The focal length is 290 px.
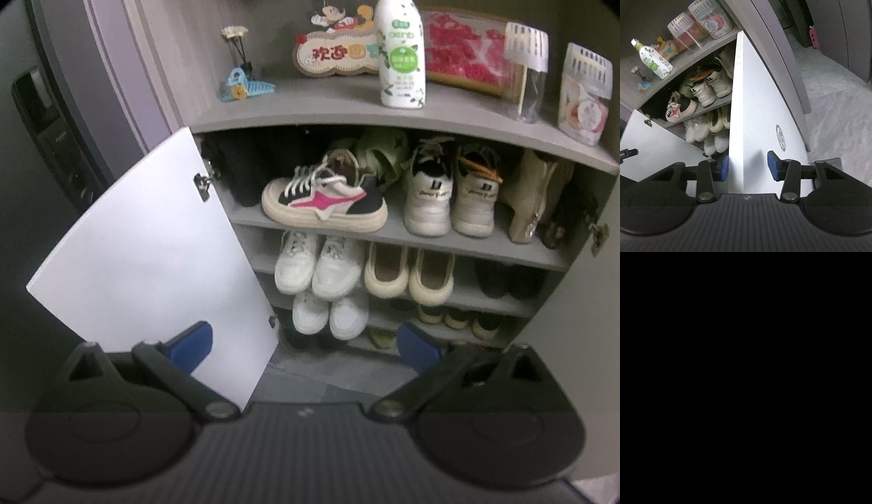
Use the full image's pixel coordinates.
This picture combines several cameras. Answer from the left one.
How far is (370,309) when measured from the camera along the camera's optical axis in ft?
2.67

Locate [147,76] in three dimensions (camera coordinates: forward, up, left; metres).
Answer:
(0.359, 0.305, 0.277)

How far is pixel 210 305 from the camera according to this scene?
2.031ft

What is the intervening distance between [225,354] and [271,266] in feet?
0.86

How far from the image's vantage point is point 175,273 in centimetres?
50.3

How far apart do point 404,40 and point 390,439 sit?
387 mm

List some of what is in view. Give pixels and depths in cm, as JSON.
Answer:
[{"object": "cartoon welcome sign", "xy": [338, 47], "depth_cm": 46.9}, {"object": "pink star", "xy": [324, 200], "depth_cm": 49.7}, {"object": "small flower ornament", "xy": [243, 77], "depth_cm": 46.0}, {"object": "white bottle", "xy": [401, 58], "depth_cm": 29.0}, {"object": "shoe cabinet", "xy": [388, 116], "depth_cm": 34.0}]

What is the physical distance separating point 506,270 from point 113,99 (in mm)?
804

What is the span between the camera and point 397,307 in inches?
31.18

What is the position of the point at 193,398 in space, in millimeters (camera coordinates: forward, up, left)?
(64, -36, 30)

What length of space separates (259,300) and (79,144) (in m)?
0.62

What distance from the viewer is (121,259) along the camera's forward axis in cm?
38.6

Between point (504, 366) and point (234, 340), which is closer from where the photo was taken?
point (504, 366)

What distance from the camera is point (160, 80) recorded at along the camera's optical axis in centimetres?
38.0

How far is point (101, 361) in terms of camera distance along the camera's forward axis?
6.9cm

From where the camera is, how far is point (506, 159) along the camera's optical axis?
1.467 feet

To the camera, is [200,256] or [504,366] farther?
[200,256]

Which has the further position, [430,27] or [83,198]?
[83,198]
